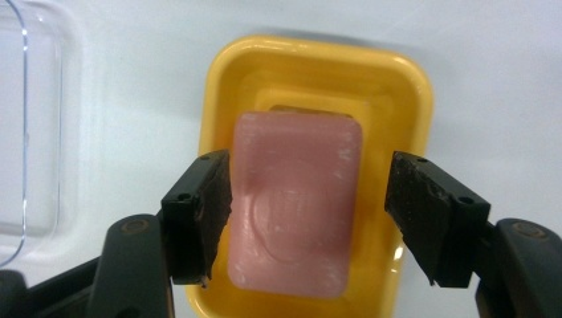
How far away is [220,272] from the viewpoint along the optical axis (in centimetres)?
14.0

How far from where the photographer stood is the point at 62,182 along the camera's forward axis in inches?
6.46

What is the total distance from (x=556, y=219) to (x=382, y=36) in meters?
0.132

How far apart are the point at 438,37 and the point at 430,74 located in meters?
0.018

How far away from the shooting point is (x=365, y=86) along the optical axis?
129 mm

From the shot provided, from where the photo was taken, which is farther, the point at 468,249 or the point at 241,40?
the point at 241,40

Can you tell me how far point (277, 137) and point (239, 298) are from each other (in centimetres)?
8.2

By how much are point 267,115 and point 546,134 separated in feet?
0.473

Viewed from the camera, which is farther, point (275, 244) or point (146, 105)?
point (146, 105)

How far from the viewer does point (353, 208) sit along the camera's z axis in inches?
4.57

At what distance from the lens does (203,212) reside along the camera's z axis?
7.5 cm

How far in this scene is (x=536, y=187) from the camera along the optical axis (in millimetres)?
149

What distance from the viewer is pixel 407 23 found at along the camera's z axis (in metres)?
0.143

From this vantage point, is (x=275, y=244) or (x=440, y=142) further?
(x=440, y=142)

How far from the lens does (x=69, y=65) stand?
0.156m

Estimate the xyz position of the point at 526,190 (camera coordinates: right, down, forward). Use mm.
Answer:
(129, 16, 149)

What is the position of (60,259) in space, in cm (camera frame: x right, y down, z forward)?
(-13.1, 6.0, 17.1)

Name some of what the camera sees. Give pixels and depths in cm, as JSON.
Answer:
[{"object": "yellow soap dish", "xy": [391, 85], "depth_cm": 12.1}, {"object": "pink soap bar", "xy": [298, 199], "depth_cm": 11.4}]
